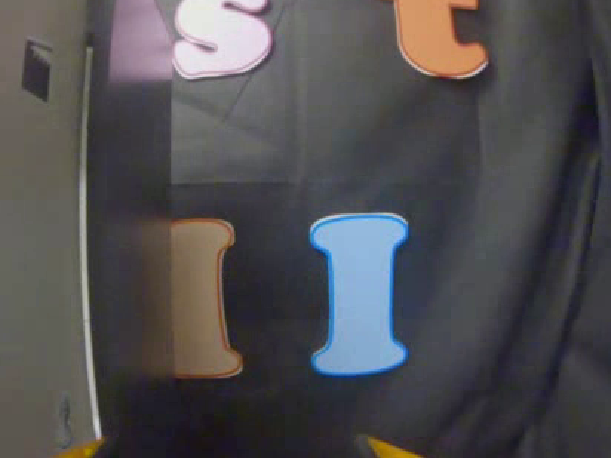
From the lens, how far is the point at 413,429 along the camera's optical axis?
801 mm

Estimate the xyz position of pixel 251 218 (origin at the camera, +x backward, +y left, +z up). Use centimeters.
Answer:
(-77.9, 8.6, 2.0)

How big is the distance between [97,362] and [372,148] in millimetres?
592

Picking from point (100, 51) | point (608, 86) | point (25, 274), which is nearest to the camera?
point (25, 274)

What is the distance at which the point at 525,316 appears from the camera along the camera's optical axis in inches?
31.49

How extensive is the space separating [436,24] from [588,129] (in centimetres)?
34.7

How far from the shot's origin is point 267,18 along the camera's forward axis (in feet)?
2.546

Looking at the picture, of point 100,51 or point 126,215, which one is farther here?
point 126,215

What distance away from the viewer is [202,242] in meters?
0.743

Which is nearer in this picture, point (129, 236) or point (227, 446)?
point (129, 236)

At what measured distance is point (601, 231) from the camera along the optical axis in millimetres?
753

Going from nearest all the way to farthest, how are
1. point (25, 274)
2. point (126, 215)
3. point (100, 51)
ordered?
point (25, 274)
point (100, 51)
point (126, 215)

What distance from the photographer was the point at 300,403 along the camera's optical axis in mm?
794

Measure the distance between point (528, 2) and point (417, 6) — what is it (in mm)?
229

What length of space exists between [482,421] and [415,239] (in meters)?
0.434

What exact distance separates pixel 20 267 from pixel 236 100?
594 mm

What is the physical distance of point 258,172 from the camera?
778 mm

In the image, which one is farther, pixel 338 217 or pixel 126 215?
pixel 338 217

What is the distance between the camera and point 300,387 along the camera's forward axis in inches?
31.24

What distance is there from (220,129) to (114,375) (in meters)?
0.529

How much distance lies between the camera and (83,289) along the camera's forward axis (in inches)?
13.24

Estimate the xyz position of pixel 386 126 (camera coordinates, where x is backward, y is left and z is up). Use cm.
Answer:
(-78.9, -13.7, 19.5)

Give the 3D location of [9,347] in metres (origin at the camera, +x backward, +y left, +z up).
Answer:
(-0.229, 0.165, -0.076)
